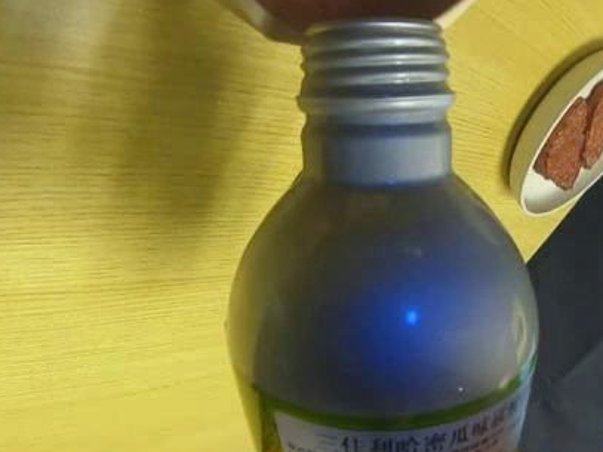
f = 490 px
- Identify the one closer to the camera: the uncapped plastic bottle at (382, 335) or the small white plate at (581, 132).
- the uncapped plastic bottle
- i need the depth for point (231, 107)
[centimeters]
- 24.8 cm
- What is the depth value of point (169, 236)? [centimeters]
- 28.9 cm
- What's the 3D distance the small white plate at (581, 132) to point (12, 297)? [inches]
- 19.2 in
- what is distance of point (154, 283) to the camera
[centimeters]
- 31.0 cm
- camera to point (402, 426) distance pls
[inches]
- 3.0 in
